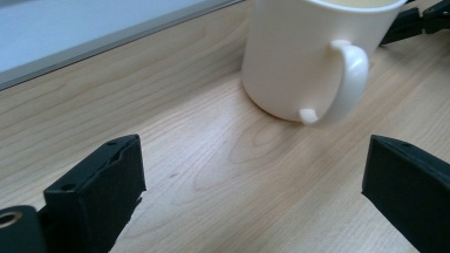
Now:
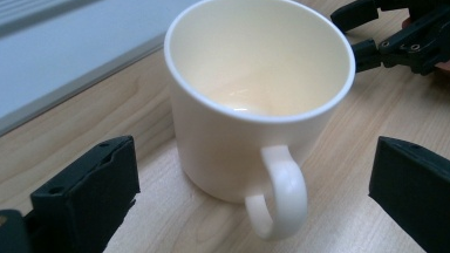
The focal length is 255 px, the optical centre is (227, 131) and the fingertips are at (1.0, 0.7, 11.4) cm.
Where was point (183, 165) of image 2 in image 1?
[245, 88]
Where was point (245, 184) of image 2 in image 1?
[303, 93]
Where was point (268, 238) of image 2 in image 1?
[320, 122]
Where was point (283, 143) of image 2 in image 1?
[347, 39]
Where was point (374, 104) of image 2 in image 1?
[411, 69]
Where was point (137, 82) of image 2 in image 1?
[205, 29]
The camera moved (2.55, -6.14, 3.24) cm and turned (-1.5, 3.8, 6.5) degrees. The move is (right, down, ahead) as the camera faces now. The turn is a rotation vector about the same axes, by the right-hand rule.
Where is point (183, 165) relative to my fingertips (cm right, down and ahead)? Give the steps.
Match in image 1: (245, 88)
Lens distortion: small
Without the rotation = (245, 88) rotated by (1.5, -3.8, -6.5) degrees = (223, 80)
Disparity in y = 80 − 165 = -85 px
Pixels from centre = 80 − 131 = -51 px
Depth = (focal length × move down − pixels from centre × move ahead) / disparity = (255 × (-6.14) − (-51) × 3.24) / (-85) = (-1565.7 − (-165.24)) / (-85) = -1400.46 / (-85) = 16.5 cm
Right of the camera = (x − centre x) × depth / focal length = (183 − 227) × 16.5 / 255 = -2.8 cm
Down from the camera = (y − centre y) × depth / focal length = (165 − 131) × 16.5 / 255 = 2.2 cm
From the fingertips = (right, down, depth) − fingertips = (-2.8, 2.2, 16.5) − (1.0, 0.7, 11.4) = (-3.8, 1.5, 5.1) cm
Between the fingers? no
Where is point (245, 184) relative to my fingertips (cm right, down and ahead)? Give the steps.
Match in image 1: (303, 93)
Lens distortion: small
Without the rotation = (303, 93) rotated by (1.5, -3.8, -6.5) degrees = (280, 80)
Disparity in y = 80 − 184 = -104 px
Pixels from centre = 80 − 131 = -51 px
Depth = (focal length × move down − pixels from centre × move ahead) / disparity = (255 × (-6.14) − (-51) × 3.24) / (-104) = (-1565.7 − (-165.24)) / (-104) = -1400.46 / (-104) = 13.5 cm
Right of the camera = (x − centre x) × depth / focal length = (245 − 227) × 13.5 / 255 = 1.0 cm
Down from the camera = (y − centre y) × depth / focal length = (184 − 131) × 13.5 / 255 = 2.8 cm
From the fingertips = (right, down, depth) − fingertips = (1.0, 2.8, 13.5) − (1.0, 0.7, 11.4) = (0.0, 2.1, 2.1) cm
Between the fingers? no
